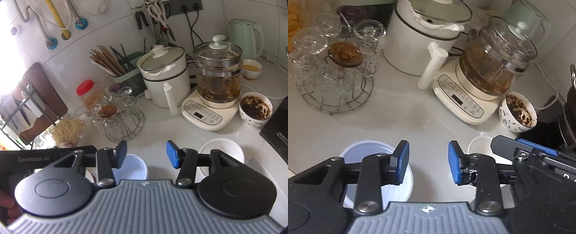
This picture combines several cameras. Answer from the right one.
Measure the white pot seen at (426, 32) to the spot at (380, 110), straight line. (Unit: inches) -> 7.5in.
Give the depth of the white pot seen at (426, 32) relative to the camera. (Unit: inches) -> 16.0in.
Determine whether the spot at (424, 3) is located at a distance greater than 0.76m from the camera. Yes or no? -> No.
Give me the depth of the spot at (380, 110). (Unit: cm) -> 42.3cm.
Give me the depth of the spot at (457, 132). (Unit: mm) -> 481mm.
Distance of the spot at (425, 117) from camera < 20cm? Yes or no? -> No.
